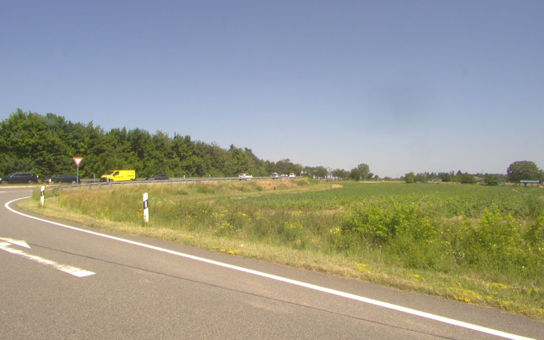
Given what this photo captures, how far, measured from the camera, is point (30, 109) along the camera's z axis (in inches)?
1855

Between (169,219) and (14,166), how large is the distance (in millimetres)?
43473

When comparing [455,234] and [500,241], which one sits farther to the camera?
[455,234]

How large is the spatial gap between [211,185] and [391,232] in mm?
47111

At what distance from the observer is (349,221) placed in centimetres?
968

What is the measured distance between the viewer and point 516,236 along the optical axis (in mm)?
7357

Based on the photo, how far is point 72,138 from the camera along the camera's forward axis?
174 feet

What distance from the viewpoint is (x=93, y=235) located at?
8200 mm

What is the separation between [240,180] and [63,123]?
107 feet

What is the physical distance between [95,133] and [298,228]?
55.7 m

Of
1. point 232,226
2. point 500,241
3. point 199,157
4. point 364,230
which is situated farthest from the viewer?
point 199,157

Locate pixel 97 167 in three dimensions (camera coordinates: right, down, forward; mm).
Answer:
(-28476, -435, 52698)

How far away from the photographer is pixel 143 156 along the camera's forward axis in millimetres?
66089

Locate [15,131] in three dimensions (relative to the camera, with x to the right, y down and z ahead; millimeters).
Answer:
(-36379, -5204, 45110)

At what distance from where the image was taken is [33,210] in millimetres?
13845

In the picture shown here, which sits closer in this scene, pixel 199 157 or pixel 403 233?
pixel 403 233

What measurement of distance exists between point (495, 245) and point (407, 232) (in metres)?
1.84

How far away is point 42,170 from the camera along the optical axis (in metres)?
46.9

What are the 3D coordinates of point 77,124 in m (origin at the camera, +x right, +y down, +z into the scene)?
(-32.85, -7.42, 54.31)

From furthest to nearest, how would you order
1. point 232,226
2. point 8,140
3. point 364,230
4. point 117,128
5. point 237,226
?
point 117,128
point 8,140
point 237,226
point 232,226
point 364,230

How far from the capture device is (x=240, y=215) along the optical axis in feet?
37.4

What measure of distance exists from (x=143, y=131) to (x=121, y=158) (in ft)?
27.5

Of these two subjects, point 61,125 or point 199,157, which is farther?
point 199,157
